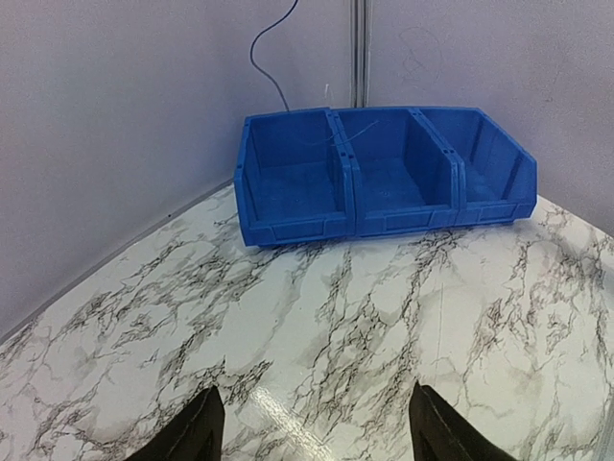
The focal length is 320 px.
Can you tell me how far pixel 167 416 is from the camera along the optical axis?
0.297 meters

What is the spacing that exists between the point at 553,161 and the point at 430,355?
19.35 inches

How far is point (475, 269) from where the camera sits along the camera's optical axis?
420 millimetres

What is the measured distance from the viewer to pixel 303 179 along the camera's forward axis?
0.580 metres

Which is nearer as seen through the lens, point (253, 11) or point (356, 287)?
point (356, 287)

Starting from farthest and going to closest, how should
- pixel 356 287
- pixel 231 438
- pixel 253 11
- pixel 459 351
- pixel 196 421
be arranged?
pixel 253 11, pixel 356 287, pixel 459 351, pixel 231 438, pixel 196 421

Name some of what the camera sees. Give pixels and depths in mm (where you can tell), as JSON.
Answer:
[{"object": "hanging blue cable", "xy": [251, 50]}, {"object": "blue three-compartment bin", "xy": [384, 174], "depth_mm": 584}]

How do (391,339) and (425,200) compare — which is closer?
(391,339)

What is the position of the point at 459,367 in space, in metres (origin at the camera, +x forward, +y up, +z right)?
(0.323, -0.148, 0.166)

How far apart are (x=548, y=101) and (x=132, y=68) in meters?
0.716

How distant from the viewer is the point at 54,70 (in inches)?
11.57

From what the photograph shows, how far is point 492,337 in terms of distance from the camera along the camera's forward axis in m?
0.343

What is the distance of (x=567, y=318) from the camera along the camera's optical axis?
34.5 centimetres

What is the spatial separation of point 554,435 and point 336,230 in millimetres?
383

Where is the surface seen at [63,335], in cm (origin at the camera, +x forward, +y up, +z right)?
(36.5, -14.5, -36.8)

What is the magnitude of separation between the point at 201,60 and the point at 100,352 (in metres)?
0.468

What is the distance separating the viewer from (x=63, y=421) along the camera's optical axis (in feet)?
0.907

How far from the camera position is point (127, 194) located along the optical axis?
0.473 m
